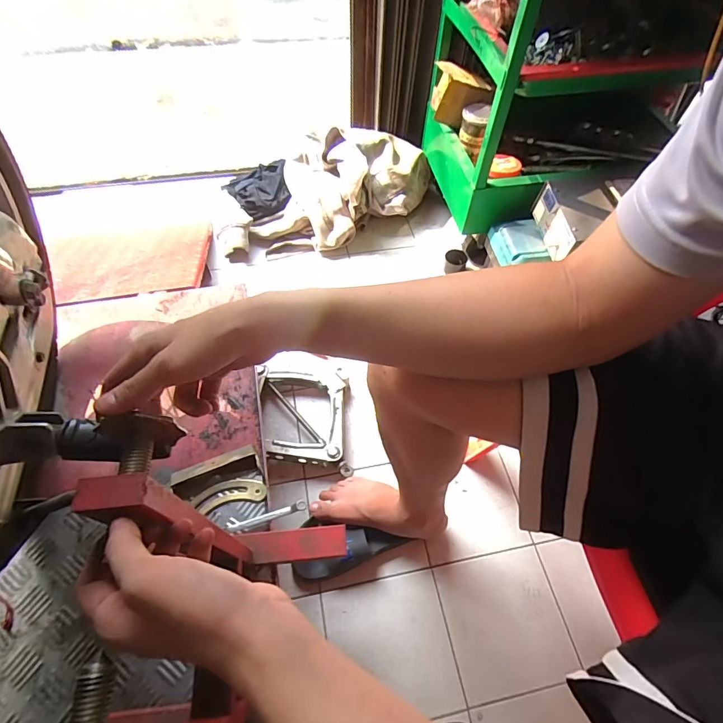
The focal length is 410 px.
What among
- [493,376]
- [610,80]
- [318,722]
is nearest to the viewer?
[318,722]

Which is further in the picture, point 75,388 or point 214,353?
point 75,388

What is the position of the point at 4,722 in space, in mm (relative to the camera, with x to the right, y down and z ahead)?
(-398, 402, 460)

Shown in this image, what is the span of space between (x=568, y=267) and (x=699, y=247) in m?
0.081

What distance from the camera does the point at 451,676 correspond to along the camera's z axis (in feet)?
2.137

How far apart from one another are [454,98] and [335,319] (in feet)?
2.933

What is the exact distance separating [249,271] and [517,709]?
1.032 meters

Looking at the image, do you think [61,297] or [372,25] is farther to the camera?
[372,25]

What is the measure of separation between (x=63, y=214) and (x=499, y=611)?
135.6 cm

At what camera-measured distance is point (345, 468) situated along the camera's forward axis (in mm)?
786

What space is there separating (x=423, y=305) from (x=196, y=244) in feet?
2.841

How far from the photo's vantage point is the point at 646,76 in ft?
2.558

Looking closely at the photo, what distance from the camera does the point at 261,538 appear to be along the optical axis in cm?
55.1

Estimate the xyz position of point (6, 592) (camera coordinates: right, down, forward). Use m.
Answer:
(-0.451, 0.294, 0.524)

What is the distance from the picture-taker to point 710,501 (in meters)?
0.320

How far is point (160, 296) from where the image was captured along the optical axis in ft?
2.591

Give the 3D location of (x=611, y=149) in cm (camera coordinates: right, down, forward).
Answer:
(60.1, -51.0, 98.9)

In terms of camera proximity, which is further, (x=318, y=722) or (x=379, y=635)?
(x=379, y=635)

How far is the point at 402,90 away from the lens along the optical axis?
1.315 metres

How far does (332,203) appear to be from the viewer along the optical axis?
104.1cm

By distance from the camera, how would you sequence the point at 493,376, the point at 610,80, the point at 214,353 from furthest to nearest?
1. the point at 610,80
2. the point at 493,376
3. the point at 214,353

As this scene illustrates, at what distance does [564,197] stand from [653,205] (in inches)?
26.67

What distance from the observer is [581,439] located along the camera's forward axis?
0.368 metres
